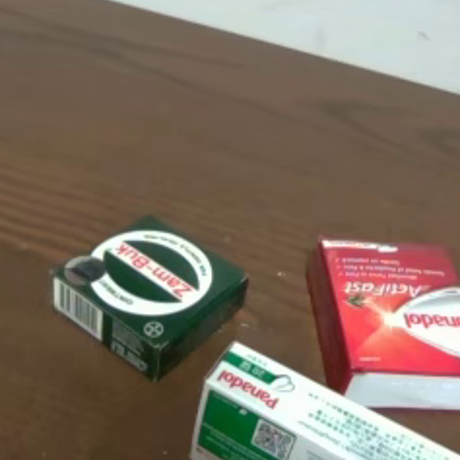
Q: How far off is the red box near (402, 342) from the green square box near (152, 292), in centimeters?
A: Approx. 11.3 centimeters
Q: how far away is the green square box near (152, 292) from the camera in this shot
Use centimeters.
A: Approx. 28.0 centimeters
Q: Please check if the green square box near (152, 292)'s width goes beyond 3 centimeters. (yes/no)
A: Yes
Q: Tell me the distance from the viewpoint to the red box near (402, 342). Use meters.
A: Approx. 0.281 meters
